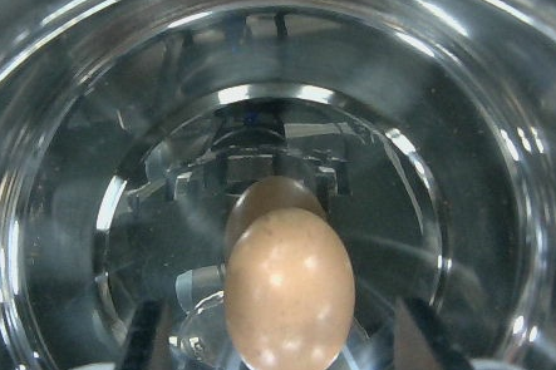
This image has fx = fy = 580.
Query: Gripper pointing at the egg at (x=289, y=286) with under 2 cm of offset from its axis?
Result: yep
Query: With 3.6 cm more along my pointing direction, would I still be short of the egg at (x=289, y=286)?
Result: nope
